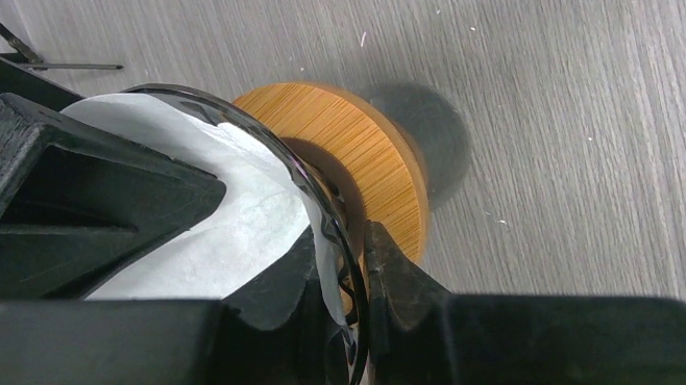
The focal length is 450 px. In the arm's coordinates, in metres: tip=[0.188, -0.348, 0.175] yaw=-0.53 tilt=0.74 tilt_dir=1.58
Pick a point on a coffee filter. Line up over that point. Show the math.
Coffee filter: pixel (225, 223)
Where the gripper would land: (369, 209)
Error right in the image ≈ -0.042 m
Error up in the image ≈ -0.003 m
Image right, in the arm's axes = (cos(yaw), sin(yaw)) = (cos(-0.53), sin(-0.53)) = (0.863, -0.506)
Image up, in the arm's axes = (-sin(yaw), cos(yaw)) = (0.506, 0.863)
Move = error right × image right + error up × image up = -0.042 × (0.863, -0.506) + (-0.003) × (0.506, 0.863) = (-0.038, 0.019) m
Target = tip + move = (0.188, -0.348) + (-0.038, 0.019) = (0.150, -0.329) m
Distance to move = √((-0.038)² + 0.019²) = 0.042 m
Lined up already (within 0.02 m)? 0.042 ≥ 0.02, so no
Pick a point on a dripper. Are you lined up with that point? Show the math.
Dripper: pixel (361, 145)
Where the gripper would land: (369, 209)
Error right in the image ≈ -0.003 m
Error up in the image ≈ 0.024 m
Image right, in the arm's axes = (cos(yaw), sin(yaw)) = (cos(-0.53), sin(-0.53)) = (0.863, -0.506)
Image up, in the arm's axes = (-sin(yaw), cos(yaw)) = (0.506, 0.863)
Move = error right × image right + error up × image up = -0.003 × (0.863, -0.506) + 0.024 × (0.506, 0.863) = (0.010, 0.022) m
Target = tip + move = (0.188, -0.348) + (0.010, 0.022) = (0.198, -0.326) m
Distance to move = √(0.010² + 0.022²) = 0.024 m
Lined up (within 0.02 m)? 0.024 ≥ 0.02, so no
